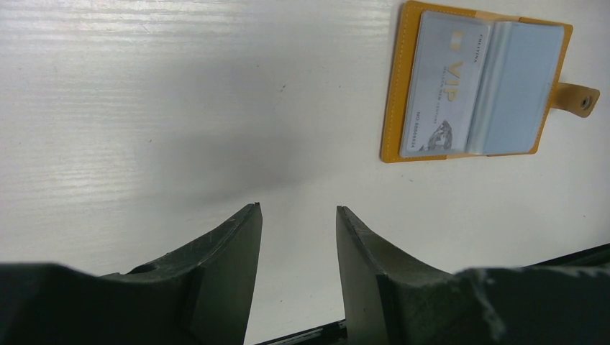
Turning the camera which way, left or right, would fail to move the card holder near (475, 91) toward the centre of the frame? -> Left.
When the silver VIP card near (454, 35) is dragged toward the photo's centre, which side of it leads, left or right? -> Left.
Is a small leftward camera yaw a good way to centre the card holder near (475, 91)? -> No.
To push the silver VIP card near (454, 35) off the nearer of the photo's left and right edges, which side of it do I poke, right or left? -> Left.
